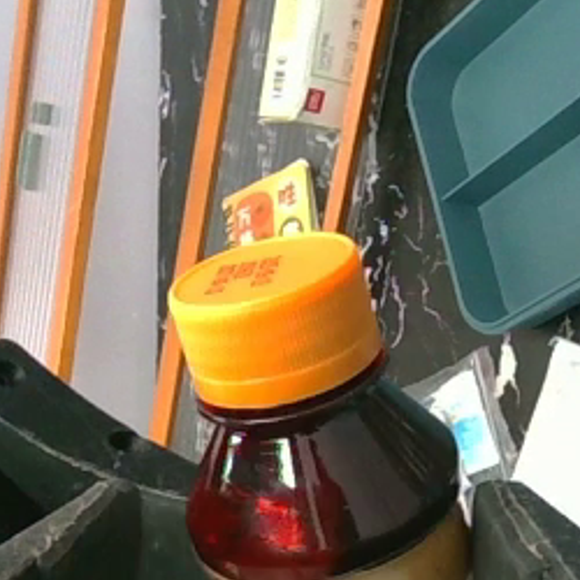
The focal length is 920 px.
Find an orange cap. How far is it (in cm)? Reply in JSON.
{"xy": [272, 316], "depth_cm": 12.9}
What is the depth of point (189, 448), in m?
0.671
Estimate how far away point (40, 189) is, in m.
0.531
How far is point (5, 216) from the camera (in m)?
0.569
